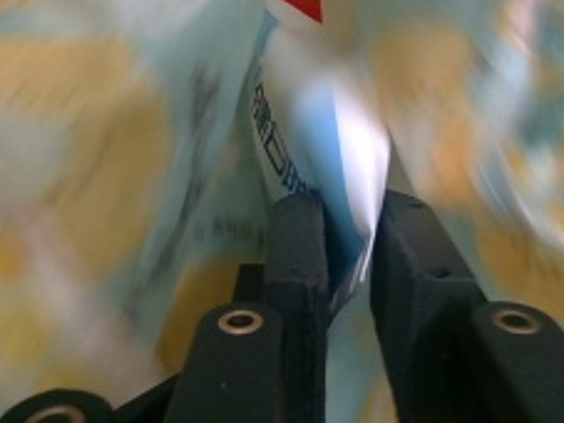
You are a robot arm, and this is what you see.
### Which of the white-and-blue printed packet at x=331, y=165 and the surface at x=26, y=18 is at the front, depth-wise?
The white-and-blue printed packet at x=331, y=165.

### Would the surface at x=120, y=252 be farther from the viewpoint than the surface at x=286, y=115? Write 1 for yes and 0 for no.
1

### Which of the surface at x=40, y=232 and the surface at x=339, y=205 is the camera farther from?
The surface at x=40, y=232.

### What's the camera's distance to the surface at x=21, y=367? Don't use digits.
Twelve centimetres.

